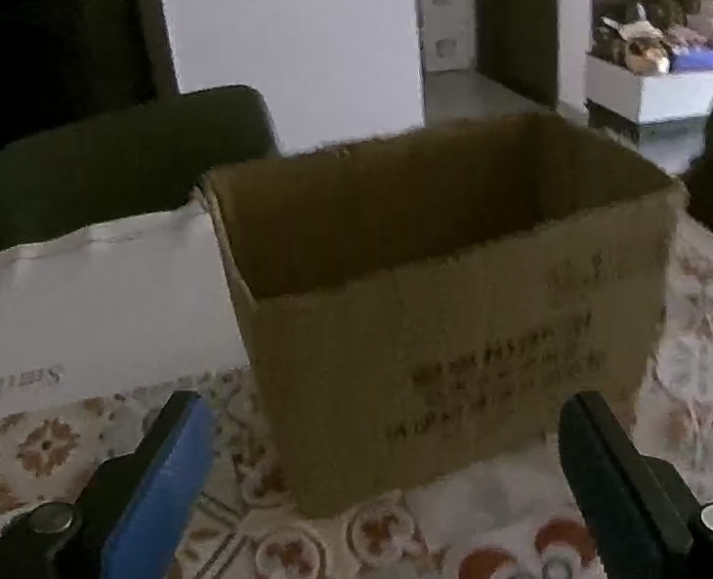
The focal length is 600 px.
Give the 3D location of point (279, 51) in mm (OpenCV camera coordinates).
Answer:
(-185, -556, 1326)

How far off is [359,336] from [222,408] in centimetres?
18.6

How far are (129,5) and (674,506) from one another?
4.796 feet

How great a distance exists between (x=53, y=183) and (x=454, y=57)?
3282 mm

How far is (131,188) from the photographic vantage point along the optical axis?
0.667 metres

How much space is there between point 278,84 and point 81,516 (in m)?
1.400

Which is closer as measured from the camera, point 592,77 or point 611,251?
point 611,251

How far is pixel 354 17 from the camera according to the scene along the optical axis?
52.42 inches

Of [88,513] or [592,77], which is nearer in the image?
[88,513]

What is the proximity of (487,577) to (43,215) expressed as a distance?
2.020 ft

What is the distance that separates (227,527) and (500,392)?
0.562ft

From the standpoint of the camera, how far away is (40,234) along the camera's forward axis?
64.5 cm

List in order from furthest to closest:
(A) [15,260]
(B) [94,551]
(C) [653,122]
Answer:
1. (C) [653,122]
2. (A) [15,260]
3. (B) [94,551]

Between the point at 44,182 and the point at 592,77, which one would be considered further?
the point at 592,77

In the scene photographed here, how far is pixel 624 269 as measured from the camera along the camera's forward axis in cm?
28.5

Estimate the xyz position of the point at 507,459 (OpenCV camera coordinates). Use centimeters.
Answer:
(8.8, 10.2, 34.0)

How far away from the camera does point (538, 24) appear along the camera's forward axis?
2.728 m

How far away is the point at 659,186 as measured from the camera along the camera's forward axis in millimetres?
294

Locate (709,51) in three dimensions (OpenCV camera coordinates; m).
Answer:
(1.479, -0.980, 2.059)

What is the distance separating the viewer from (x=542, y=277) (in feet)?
0.881

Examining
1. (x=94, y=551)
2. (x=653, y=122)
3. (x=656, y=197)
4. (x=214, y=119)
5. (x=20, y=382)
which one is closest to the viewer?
(x=94, y=551)

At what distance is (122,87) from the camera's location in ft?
4.606

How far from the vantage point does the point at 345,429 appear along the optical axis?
0.282 metres
